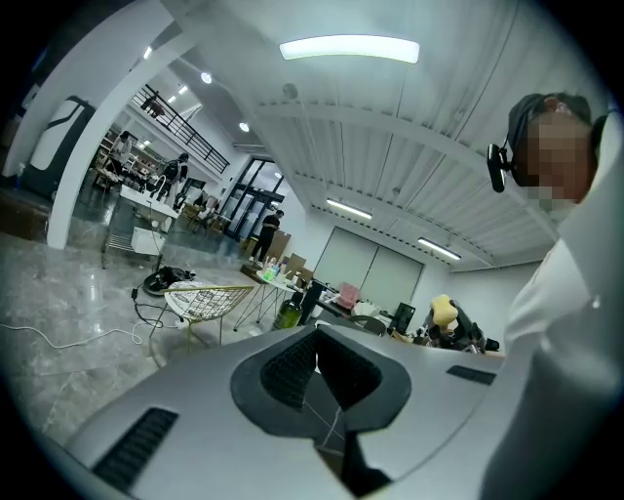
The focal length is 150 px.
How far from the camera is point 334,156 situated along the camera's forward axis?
95.13 inches

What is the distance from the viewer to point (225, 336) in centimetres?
121.8

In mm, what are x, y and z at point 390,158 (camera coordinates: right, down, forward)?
(1138, -1397, 1859)

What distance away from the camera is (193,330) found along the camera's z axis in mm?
982

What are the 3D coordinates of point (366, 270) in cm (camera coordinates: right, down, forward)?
(161.9, 58.4, 448.3)

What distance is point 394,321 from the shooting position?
4015mm

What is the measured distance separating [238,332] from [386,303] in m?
4.326

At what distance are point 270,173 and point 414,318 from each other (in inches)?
272.72

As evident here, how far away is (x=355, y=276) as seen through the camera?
452.0 cm

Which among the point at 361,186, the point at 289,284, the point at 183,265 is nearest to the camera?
the point at 289,284

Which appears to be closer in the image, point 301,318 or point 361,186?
point 301,318

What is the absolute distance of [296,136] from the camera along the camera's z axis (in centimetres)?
224.1

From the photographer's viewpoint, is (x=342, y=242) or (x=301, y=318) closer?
(x=301, y=318)

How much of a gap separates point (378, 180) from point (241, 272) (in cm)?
355.5

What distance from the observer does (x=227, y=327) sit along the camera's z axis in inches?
53.64

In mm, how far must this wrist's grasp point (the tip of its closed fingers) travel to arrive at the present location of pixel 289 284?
1433

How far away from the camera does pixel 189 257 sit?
201.0 cm

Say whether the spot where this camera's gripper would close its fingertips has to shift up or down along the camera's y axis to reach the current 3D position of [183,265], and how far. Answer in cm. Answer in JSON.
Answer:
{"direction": "down", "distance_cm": 16.7}

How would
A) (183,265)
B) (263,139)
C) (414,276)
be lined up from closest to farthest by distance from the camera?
(183,265), (263,139), (414,276)

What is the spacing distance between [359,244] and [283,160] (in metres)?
3.256

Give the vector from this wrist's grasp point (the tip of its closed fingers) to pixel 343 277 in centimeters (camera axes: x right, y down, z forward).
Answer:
(91.0, 78.2, 447.0)

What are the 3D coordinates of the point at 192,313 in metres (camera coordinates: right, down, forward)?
(-0.634, 0.325, 0.602)

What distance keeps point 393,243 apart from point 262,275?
4.326 m

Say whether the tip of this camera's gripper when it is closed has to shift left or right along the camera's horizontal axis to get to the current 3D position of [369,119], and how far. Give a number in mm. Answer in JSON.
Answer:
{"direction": "right", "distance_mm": 622}

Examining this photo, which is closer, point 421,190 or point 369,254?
point 421,190

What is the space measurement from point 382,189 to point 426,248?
105.73 inches

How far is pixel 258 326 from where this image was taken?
5.603 ft
